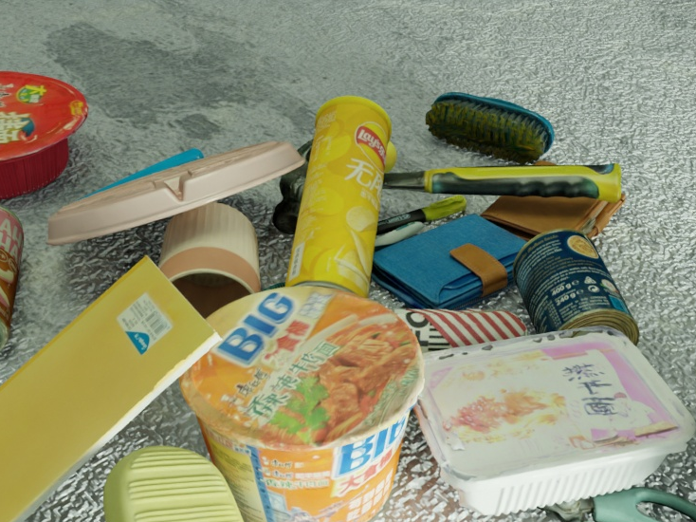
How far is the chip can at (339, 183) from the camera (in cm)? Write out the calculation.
Edges: (359, 96), (327, 286)
Real size across the line of sight ≈ 16.5 cm
Size in pixels = √((359 − 327)² + (286 − 96)²) = 193 px
Focal length ≈ 870 px
Distance = focal length × real size ÷ size in pixels = 870 × 16.5 ÷ 193 = 74.4 cm
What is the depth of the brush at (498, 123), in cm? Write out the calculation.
Edges: (431, 108), (552, 143)
Real size across the line of sight ≈ 14.0 cm
Size in pixels = √((552 − 431)² + (143 − 108)²) = 126 px
Distance = focal length × real size ÷ size in pixels = 870 × 14.0 ÷ 126 = 96.7 cm
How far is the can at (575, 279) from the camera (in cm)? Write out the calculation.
Edges: (574, 230), (633, 342)
Real size across the line of sight ≈ 10.3 cm
Size in pixels = √((633 − 574)² + (342 − 230)²) = 127 px
Distance = focal length × real size ÷ size in pixels = 870 × 10.3 ÷ 127 = 70.6 cm
